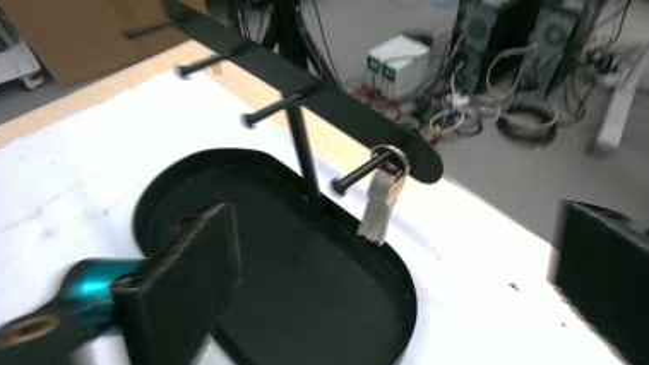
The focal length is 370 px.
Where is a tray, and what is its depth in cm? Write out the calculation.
Location: (312, 333)
Edge pixels: (215, 334), (339, 209)
Apparent size = sqrt((339 - 215)^2 + (334 - 209)^2) = 176 px
Actual size ≈ 15.3 cm
Depth = focal length * actual size / apparent size = 370 * 15.3 / 176 = 32.2 cm
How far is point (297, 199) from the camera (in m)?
0.389
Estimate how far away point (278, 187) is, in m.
0.398
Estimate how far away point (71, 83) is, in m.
1.546
